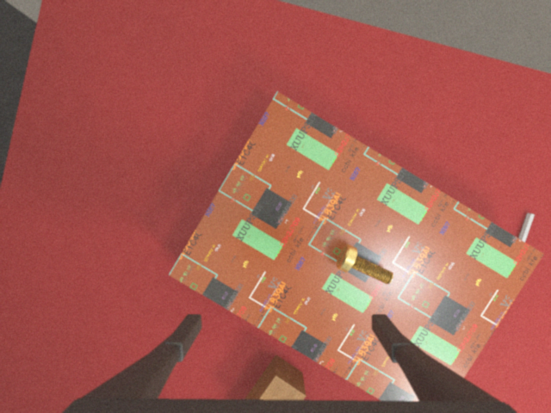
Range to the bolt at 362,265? 8.1 inches
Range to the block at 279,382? 9.0 inches
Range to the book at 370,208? 8.6 inches
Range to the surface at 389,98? 9.8 inches
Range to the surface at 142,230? 10.0 inches
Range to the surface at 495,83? 9.8 inches
